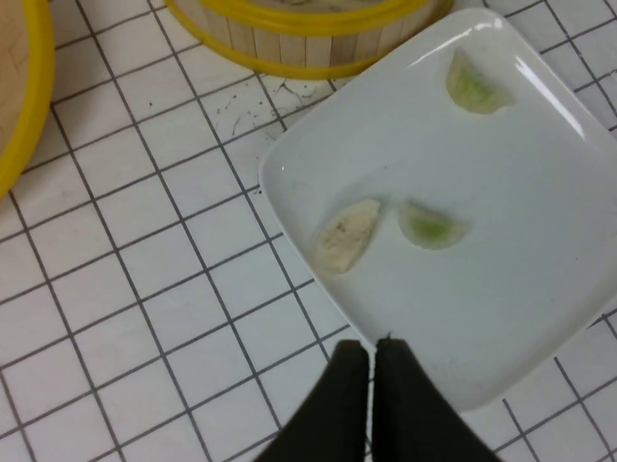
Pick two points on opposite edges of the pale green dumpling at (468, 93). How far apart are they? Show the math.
Actual size ≈ 2.8 cm
Opposite edges: (458, 105), (485, 77)
Size in pixels = √((485 − 458)² + (105 − 77)²) = 39 px
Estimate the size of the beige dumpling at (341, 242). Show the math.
Actual size ≈ 5.7 cm
Opposite edges: (324, 268), (371, 199)
Size in pixels = √((371 − 324)² + (268 − 199)²) = 83 px
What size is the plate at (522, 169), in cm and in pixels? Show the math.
Actual size ≈ 23.9 cm
Opposite edges: (355, 78), (571, 336)
Size in pixels = √((571 − 355)² + (336 − 78)²) = 336 px
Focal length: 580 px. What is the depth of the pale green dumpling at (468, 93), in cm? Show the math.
Distance = focal length × actual size / size in pixels = 580 × 2.8 / 39 = 41.6 cm
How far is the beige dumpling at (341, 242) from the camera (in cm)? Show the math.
Distance = focal length × actual size / size in pixels = 580 × 5.7 / 83 = 39.8 cm
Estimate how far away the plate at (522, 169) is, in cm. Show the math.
Distance = focal length × actual size / size in pixels = 580 × 23.9 / 336 = 41.3 cm
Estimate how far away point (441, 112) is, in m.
0.440
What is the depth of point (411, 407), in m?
0.087
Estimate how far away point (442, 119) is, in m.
0.439
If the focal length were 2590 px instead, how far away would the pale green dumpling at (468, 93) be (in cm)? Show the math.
Distance = focal length × actual size / size in pixels = 2590 × 2.8 / 39 = 185.9 cm
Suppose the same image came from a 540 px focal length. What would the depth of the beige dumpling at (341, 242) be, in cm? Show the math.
Distance = focal length × actual size / size in pixels = 540 × 5.7 / 83 = 37.1 cm
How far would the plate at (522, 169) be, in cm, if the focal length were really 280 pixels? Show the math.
Distance = focal length × actual size / size in pixels = 280 × 23.9 / 336 = 19.9 cm
